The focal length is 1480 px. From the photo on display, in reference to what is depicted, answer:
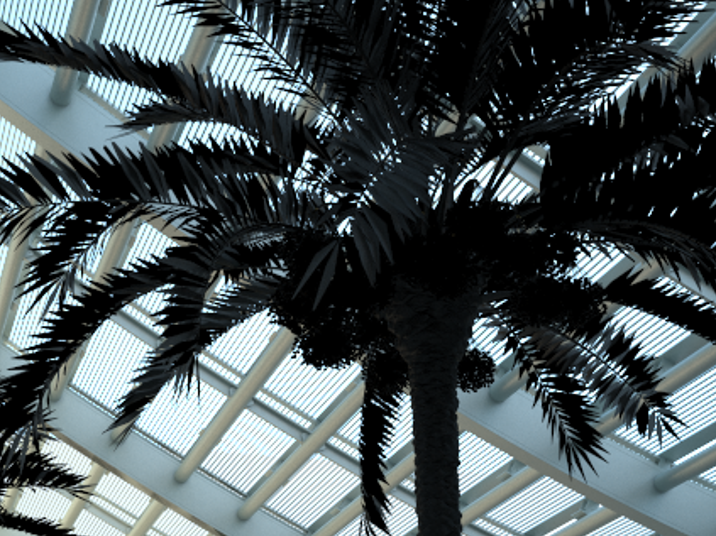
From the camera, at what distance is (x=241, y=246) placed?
8.48 m

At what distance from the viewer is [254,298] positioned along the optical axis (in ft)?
29.3

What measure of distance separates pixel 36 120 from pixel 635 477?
6498 mm

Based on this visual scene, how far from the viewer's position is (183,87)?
25.3ft

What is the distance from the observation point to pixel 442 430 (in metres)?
7.71

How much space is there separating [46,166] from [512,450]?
7.77 m

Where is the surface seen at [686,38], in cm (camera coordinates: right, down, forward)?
(217, -145, 1058)

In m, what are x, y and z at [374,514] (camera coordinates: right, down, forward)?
(0.11, 1.57, 9.69)

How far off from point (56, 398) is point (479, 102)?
12.6 meters

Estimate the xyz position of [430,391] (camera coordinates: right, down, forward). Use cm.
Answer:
(38, 62, 779)

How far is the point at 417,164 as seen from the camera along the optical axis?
6.42m

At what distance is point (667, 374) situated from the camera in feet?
42.7

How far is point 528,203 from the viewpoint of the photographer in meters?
8.02

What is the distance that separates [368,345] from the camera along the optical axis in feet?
27.9

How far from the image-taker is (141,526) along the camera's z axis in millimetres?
21353
